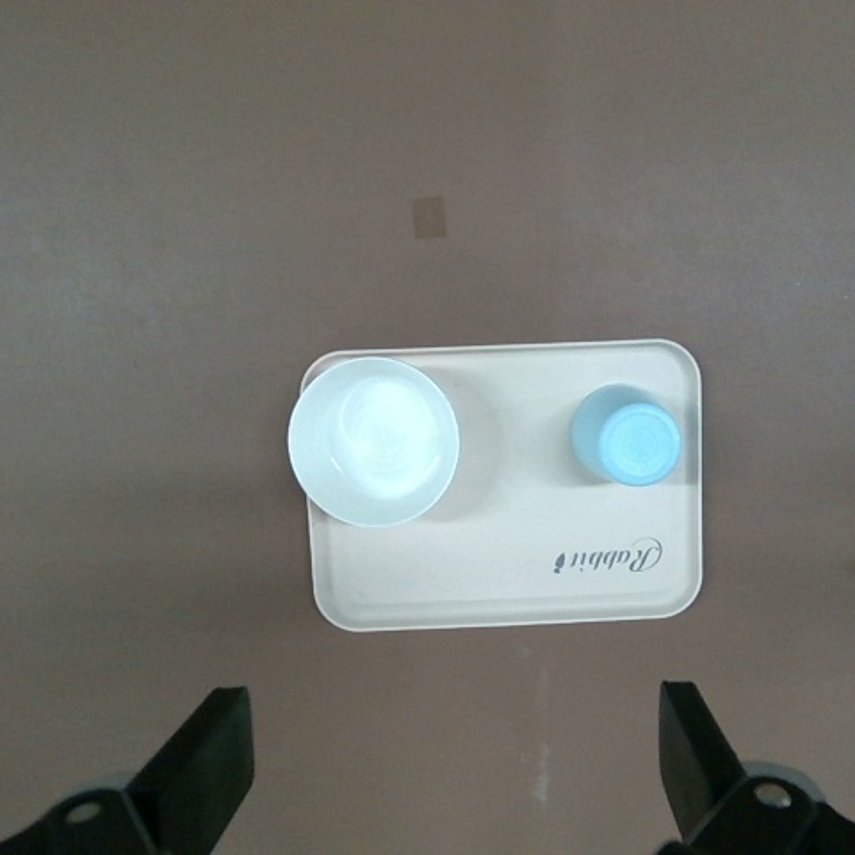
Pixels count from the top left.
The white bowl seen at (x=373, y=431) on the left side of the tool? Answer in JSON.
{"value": true}
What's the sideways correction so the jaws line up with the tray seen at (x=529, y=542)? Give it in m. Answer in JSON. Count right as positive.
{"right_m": 0.031}
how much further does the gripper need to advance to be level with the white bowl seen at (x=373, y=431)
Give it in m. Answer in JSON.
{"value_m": 0.358}
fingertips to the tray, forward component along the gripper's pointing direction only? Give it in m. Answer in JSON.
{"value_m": 0.379}
